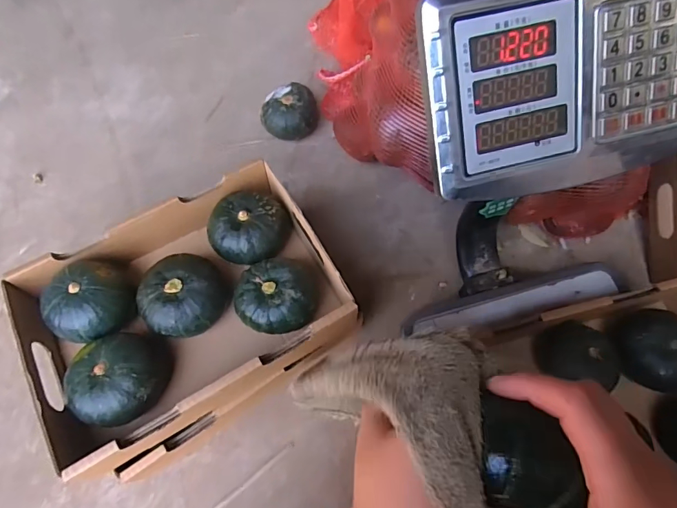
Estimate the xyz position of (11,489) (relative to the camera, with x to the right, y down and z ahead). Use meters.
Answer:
(-0.408, 0.294, 0.545)

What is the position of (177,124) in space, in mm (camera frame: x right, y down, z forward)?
(-278, -225, 757)

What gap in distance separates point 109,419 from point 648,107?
546 millimetres

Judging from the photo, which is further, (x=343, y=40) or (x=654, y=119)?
(x=343, y=40)

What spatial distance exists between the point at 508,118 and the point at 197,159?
0.55 m

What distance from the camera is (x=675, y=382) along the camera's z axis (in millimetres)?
452

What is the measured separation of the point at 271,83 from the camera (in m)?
0.80

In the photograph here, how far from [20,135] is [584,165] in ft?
2.92

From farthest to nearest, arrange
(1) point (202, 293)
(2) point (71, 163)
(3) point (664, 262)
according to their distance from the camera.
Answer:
1. (2) point (71, 163)
2. (3) point (664, 262)
3. (1) point (202, 293)

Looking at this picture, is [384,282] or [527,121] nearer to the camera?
[527,121]

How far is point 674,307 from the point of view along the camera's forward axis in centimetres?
50.6

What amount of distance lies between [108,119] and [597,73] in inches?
30.31

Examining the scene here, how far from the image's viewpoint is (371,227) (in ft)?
2.27

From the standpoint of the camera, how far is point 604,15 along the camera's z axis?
0.33 meters

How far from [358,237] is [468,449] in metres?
0.50

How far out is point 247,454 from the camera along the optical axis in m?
0.57

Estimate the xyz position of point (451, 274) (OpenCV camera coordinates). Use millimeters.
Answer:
(168, 30, 648)

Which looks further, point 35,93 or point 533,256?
point 35,93

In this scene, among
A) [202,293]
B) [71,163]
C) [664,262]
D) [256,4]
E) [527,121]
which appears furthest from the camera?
[256,4]

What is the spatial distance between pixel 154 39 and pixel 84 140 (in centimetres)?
25.1

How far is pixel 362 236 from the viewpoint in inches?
27.00

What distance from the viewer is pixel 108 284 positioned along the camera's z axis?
0.46 metres

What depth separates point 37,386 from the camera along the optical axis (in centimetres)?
41.1
